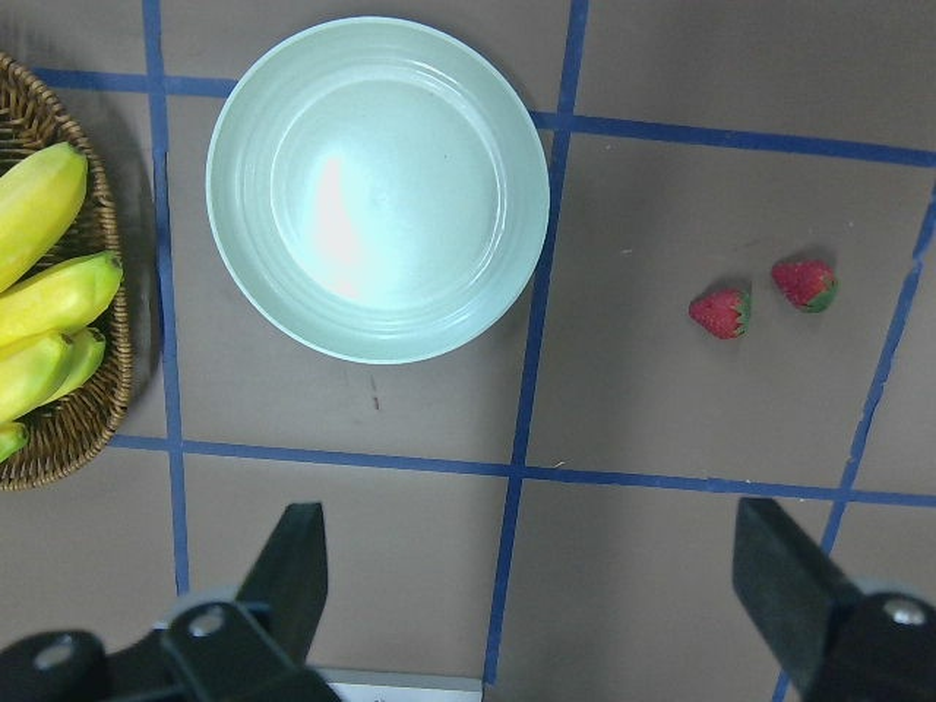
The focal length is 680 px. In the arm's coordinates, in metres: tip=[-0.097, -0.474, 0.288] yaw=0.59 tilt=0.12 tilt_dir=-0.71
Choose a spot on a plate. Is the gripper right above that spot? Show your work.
Plate: pixel (378, 183)
Where the gripper would land: (493, 269)
Offset right in the picture ≈ -0.070 m
Offset up in the picture ≈ 0.053 m
Picture right, in the arm's axes = (cos(yaw), sin(yaw)) = (cos(0.59), sin(0.59)) = (0.831, 0.556)
Picture up, in the arm's axes = (-sin(yaw), cos(yaw)) = (-0.556, 0.831)
Move = offset right × picture right + offset up × picture up = -0.070 × (0.831, 0.556) + 0.053 × (-0.556, 0.831) = (-0.088, 0.005) m
New position = tip + move = (-0.097, -0.474) + (-0.088, 0.005) = (-0.185, -0.469) m
Distance to move = √((-0.088)² + 0.005²) = 0.088 m
Lined up (within 0.02 m)? 0.088 ≥ 0.02, so no
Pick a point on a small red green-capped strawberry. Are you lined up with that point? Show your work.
Small red green-capped strawberry: pixel (723, 310)
Where the gripper would land: (493, 269)
Offset right in the picture ≈ 0.141 m
Offset up in the picture ≈ -0.027 m
Picture right, in the arm's axes = (cos(yaw), sin(yaw)) = (cos(0.59), sin(0.59)) = (0.831, 0.556)
Picture up, in the arm's axes = (-sin(yaw), cos(yaw)) = (-0.556, 0.831)
Move = offset right × picture right + offset up × picture up = 0.141 × (0.831, 0.556) + (-0.027) × (-0.556, 0.831) = (0.132, 0.056) m
New position = tip + move = (-0.097, -0.474) + (0.132, 0.056) = (0.035, -0.418) m
Distance to move = √(0.132² + 0.056²) = 0.143 m
Lined up (within 0.02 m)? 0.143 ≥ 0.02, so no
